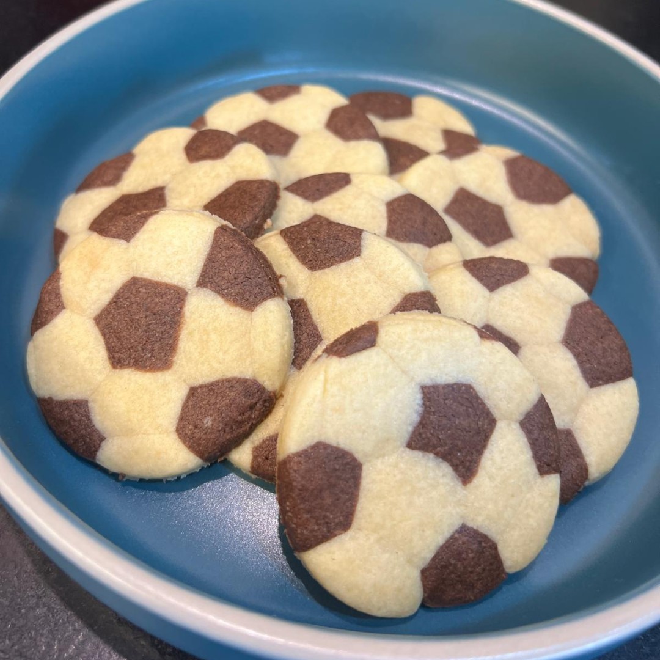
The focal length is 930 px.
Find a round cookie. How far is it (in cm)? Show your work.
Pixel: (417, 465)
Endpoints: (393, 616), (438, 315)
Span in pixels = √((438 - 393)² + (616 - 315)²) = 304 px
Physical span ≈ 6.2 cm
Distance from the camera = focal length × physical span / span in pixels = 930 × 6.2 / 304 = 19.0 cm
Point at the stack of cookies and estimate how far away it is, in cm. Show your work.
Pixel: (341, 334)
Endpoints: (59, 223), (623, 445)
Span in pixels = √((623 - 59)² + (445 - 223)²) = 606 px
Physical span ≈ 13.5 cm
Distance from the camera = focal length × physical span / span in pixels = 930 × 13.5 / 606 = 20.7 cm
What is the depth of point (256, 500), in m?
0.213
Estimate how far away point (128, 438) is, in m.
0.201
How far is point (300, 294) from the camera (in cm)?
21.3
